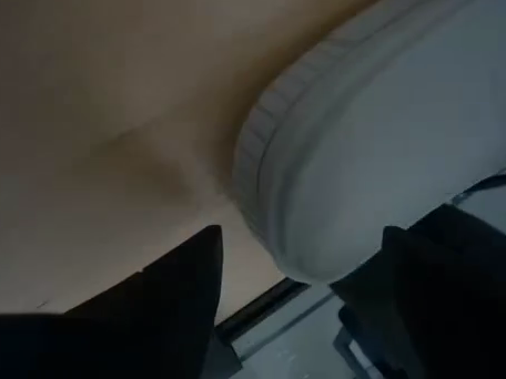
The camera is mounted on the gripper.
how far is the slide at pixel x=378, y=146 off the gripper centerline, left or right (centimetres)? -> Something like 2.4 cm to the right.
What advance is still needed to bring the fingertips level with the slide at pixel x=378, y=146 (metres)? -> Approximately 0.013 m.
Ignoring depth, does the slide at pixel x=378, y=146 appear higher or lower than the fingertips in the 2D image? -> In the 2D image, the slide at pixel x=378, y=146 appears higher than the fingertips.
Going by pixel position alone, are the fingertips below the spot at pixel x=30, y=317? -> No.
